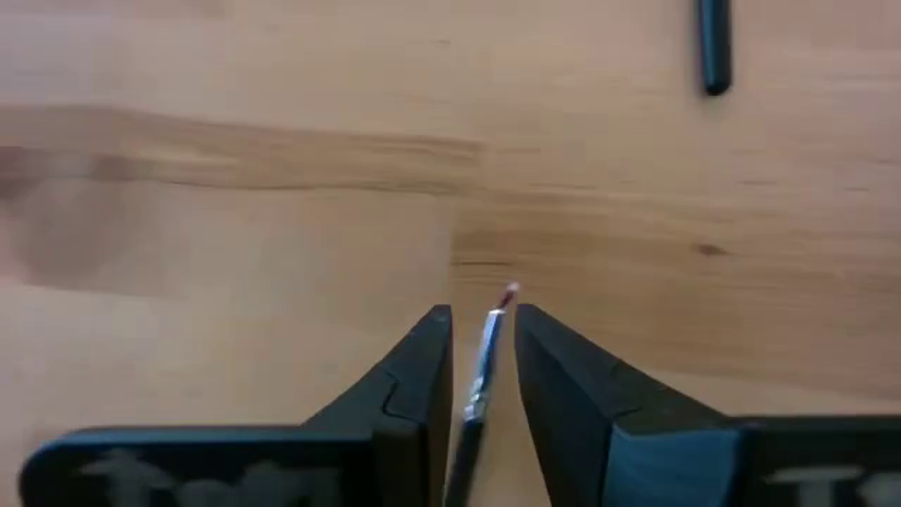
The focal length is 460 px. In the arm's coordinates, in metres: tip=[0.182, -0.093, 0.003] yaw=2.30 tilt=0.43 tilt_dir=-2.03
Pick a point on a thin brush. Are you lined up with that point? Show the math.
Thin brush: at (486, 354)
Going straight down, the gripper lands at: (497, 318)
Error right in the picture ≈ -0.002 m
Error up in the picture ≈ -0.010 m
Picture right, in the arm's axes = (cos(yaw), sin(yaw)) = (cos(2.30), sin(2.30)) = (-0.666, 0.746)
Picture up, in the arm's axes = (-sin(yaw), cos(yaw)) = (-0.746, -0.666)
Move = error right × picture right + error up × picture up = -0.002 × (-0.666, 0.746) + (-0.010) × (-0.746, -0.666) = (0.009, 0.005) m
New position = tip + move = (0.182, -0.093) + (0.009, 0.005) = (0.191, -0.088) m
Length of the move = √(0.009² + 0.005²) = 0.010 m
Lined up (within 0.02 m)? 0.010 < 0.02, so yes
